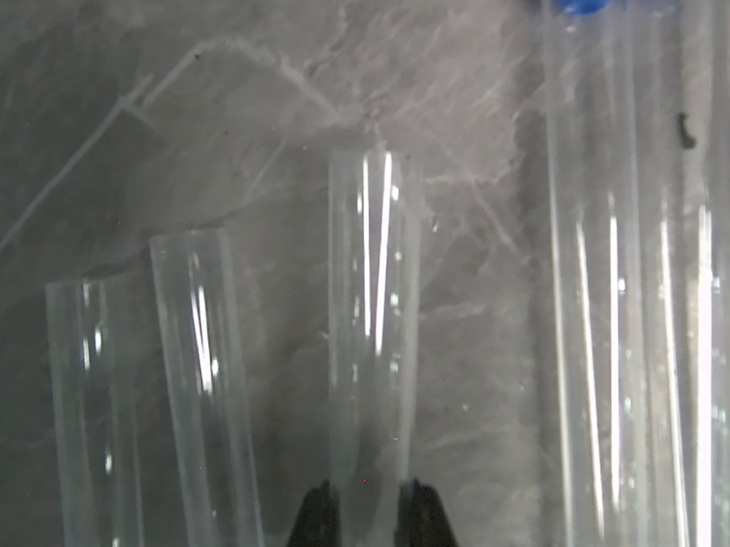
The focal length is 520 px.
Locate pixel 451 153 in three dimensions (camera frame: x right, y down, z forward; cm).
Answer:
(1.8, -2.3, 10.5)

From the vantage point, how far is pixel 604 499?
0.352ft

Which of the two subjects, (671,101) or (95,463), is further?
(95,463)

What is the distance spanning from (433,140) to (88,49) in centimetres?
8.0

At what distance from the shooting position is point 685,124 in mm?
97

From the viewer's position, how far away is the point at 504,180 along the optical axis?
10.4 cm

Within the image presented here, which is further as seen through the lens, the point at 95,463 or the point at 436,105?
the point at 95,463

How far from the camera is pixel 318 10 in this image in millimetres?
106

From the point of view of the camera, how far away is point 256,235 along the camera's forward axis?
11.4cm

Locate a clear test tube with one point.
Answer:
[370,314]

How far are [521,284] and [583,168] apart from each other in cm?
2.5

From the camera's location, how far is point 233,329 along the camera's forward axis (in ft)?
0.38

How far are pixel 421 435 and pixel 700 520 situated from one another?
2.20 inches

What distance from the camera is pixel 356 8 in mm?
105

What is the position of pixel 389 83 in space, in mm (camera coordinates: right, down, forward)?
(5, -37, 105)

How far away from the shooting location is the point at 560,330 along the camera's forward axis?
105 millimetres

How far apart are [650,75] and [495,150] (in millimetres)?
33
